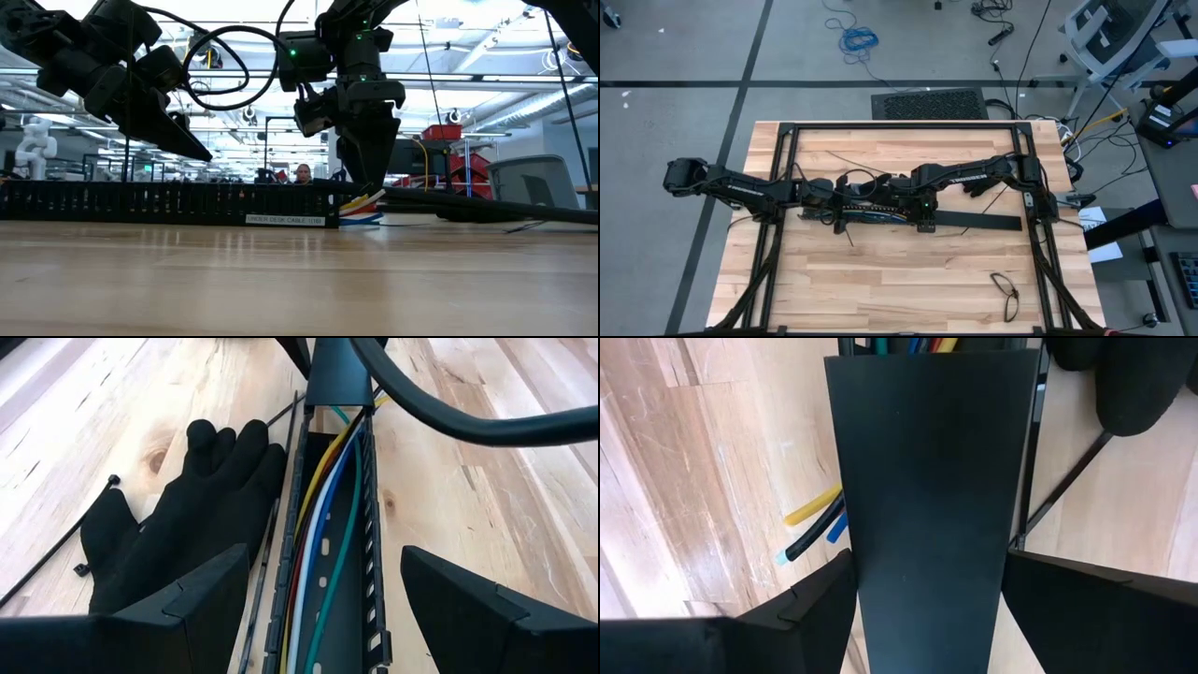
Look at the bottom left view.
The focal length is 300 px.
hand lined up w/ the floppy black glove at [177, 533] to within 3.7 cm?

no

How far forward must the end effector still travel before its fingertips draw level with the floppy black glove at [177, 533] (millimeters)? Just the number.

71

